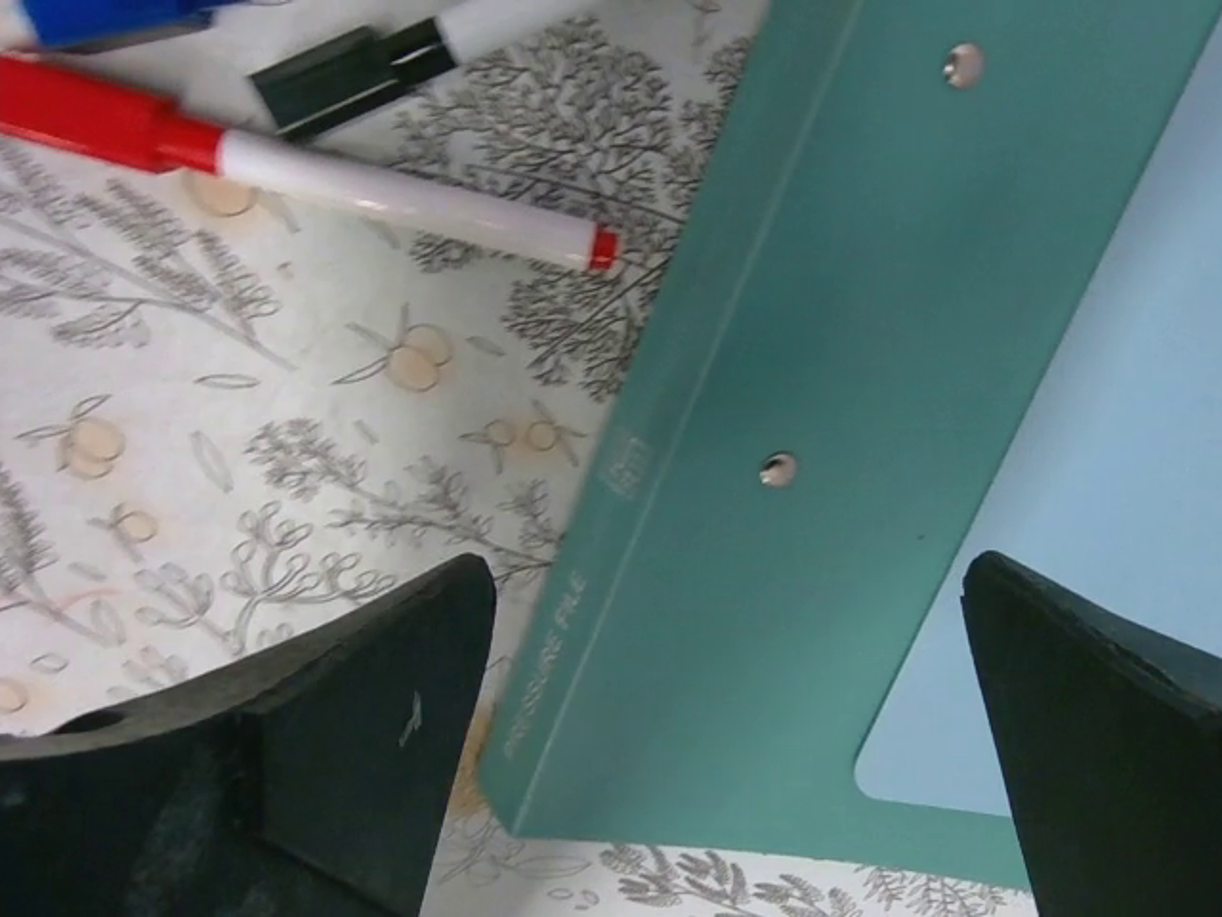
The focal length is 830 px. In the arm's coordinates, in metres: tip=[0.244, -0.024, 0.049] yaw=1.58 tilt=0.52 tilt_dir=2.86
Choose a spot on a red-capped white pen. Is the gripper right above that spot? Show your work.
Red-capped white pen: at (58, 106)
Spot straight below the gripper: (701, 489)
Gap right in the picture ≈ -0.106 m
Gap up in the picture ≈ 0.079 m
Picture right, in the arm's axes = (cos(yaw), sin(yaw)) = (cos(1.58), sin(1.58)) = (-0.009, 1.000)
Picture up, in the arm's axes = (-sin(yaw), cos(yaw)) = (-1.000, -0.009)
Move = gap right × picture right + gap up × picture up = -0.106 × (-0.009, 1.000) + 0.079 × (-1.000, -0.009) = (-0.078, -0.107) m
Target = tip + move = (0.244, -0.024) + (-0.078, -0.107) = (0.166, -0.131) m
Distance to move = √((-0.078)² + (-0.107)²) = 0.132 m
Lined up (within 0.02 m)? 0.132 ≥ 0.02, so no
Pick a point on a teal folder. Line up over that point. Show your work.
Teal folder: at (911, 201)
Spot straight below the gripper: (701, 489)
Gap right in the picture ≈ 0.046 m
Gap up in the picture ≈ 0.061 m
Picture right, in the arm's axes = (cos(yaw), sin(yaw)) = (cos(1.58), sin(1.58)) = (-0.009, 1.000)
Picture up, in the arm's axes = (-sin(yaw), cos(yaw)) = (-1.000, -0.009)
Move = gap right × picture right + gap up × picture up = 0.046 × (-0.009, 1.000) + 0.061 × (-1.000, -0.009) = (-0.061, 0.045) m
Target = tip + move = (0.244, -0.024) + (-0.061, 0.045) = (0.183, 0.021) m
Distance to move = √((-0.061)² + 0.045²) = 0.076 m
Lined up before the move (within 0.02 m)? 0.076 ≥ 0.02, so no
